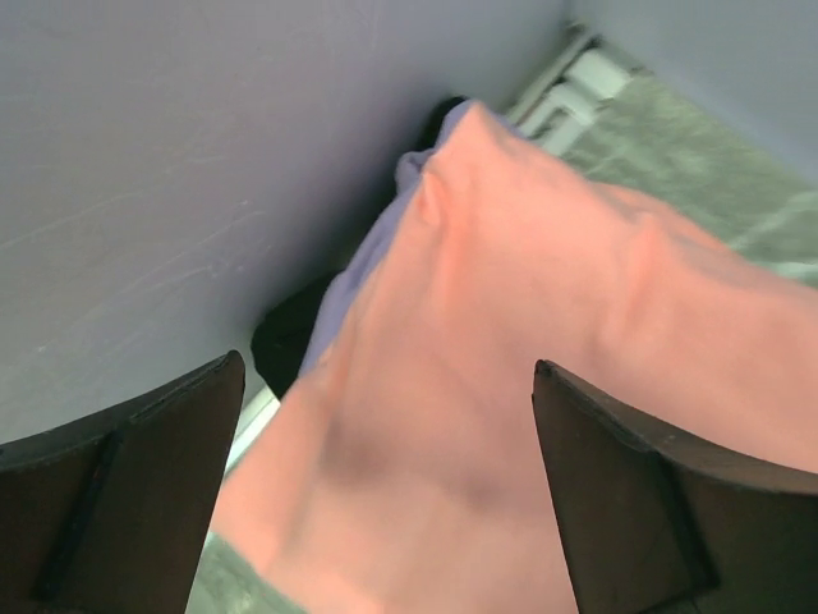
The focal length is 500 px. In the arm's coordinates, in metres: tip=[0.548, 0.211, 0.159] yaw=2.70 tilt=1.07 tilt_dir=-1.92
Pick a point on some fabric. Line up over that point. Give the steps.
Fabric: pixel (390, 493)
Where the gripper would land: (423, 382)
Gap right in the image ≈ -0.014 m
Gap up in the image ≈ -0.048 m
Image right, in the arm's axes = (cos(yaw), sin(yaw)) = (cos(2.70), sin(2.70)) = (-0.904, 0.427)
Image up, in the arm's axes = (-sin(yaw), cos(yaw)) = (-0.427, -0.904)
Move = gap right × image right + gap up × image up = -0.014 × (-0.904, 0.427) + (-0.048) × (-0.427, -0.904) = (0.033, 0.037) m
Goal = tip + move = (0.548, 0.211) + (0.033, 0.037) = (0.581, 0.248) m
Length of the move = √(0.033² + 0.037²) = 0.050 m
Lined up before the move (within 0.02 m)? 0.050 ≥ 0.02, so no
